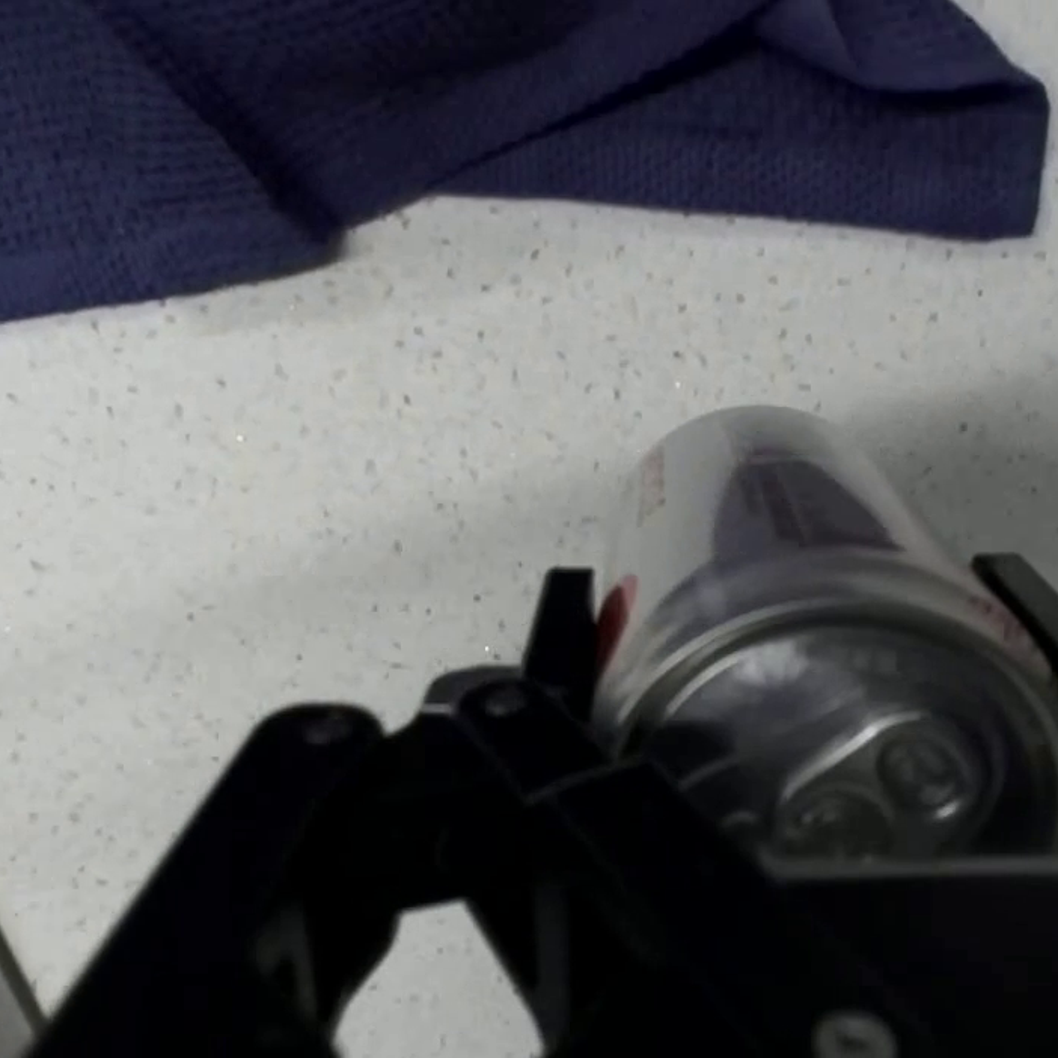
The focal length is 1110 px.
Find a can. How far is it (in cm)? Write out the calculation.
Pixel: (828, 683)
Edge pixels: (600, 633), (1027, 633)
Span in the image = 1027 - 600 = 427 px
Real span ≈ 5.1 cm
Distance from the camera = focal length · real span / span in the image = 1110 · 5.1 / 427 = 13.3 cm
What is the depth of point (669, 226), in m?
0.286
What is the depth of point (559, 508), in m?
0.310
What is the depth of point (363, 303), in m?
0.290
